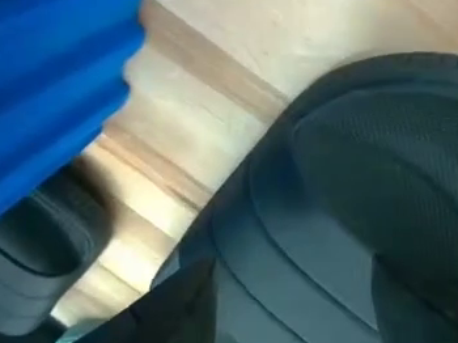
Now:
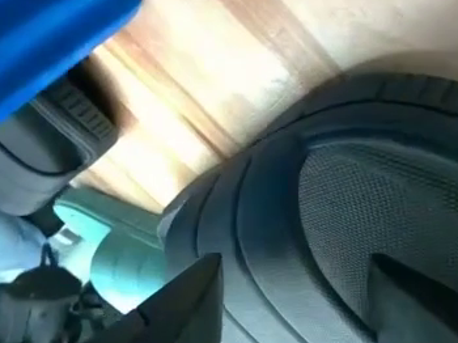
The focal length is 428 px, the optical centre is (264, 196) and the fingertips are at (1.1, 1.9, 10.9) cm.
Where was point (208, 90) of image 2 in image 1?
[187, 151]
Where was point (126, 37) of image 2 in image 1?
[117, 129]
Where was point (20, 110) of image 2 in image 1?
[18, 207]
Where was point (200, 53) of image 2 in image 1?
[178, 120]
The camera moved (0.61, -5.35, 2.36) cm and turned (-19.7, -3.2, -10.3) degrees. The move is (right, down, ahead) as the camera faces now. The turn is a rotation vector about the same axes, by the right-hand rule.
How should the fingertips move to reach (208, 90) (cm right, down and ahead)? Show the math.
In image 1: (187, 151)
Lens distortion: small
Without the rotation = (187, 151) rotated by (19.7, 3.2, 10.3) degrees = (229, -21)
Shift in y = -21 - 90 = -111 px
Pixels from centre = -21 - 196 = -217 px
Depth = (focal length · move down - pixels from centre · move ahead) / shift = (428 · (-5.35) - (-217) · 2.36) / (-111) = (-2289.8 - (-512.12)) / (-111) = -1777.68 / (-111) = 16.0 cm
Right of the camera = (x - centre x) · depth / focal length = (208 - 264) · 16.0 / 428 = -2.1 cm
Down from the camera = (y - centre y) · depth / focal length = (90 - 196) · 16.0 / 428 = -4.0 cm
Offset = (right, down, depth) - fingertips = (-2.1, -4.0, 16.0) - (1.1, 1.9, 10.9) = (-3.2, -5.9, 5.1) cm
Between the fingers? no
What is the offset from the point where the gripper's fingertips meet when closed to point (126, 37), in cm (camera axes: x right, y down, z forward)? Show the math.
In image 1: (117, 129)
Lens distortion: small
Without the rotation = (117, 129) rotated by (19.7, 3.2, 10.3) degrees = (156, -61)
Shift in y = -61 - 37 = -98 px
Pixels from centre = -61 - 196 = -257 px
Depth = (focal length · move down - pixels from centre · move ahead) / shift = (428 · (-5.35) - (-257) · 2.36) / (-98) = (-2289.8 - (-606.52)) / (-98) = -1683.28 / (-98) = 17.2 cm
Right of the camera = (x - centre x) · depth / focal length = (126 - 264) · 17.2 / 428 = -5.5 cm
Down from the camera = (y - centre y) · depth / focal length = (37 - 196) · 17.2 / 428 = -6.4 cm
Offset = (right, down, depth) - fingertips = (-5.5, -6.4, 17.2) - (1.1, 1.9, 10.9) = (-6.6, -8.3, 6.3) cm
Between the fingers? no
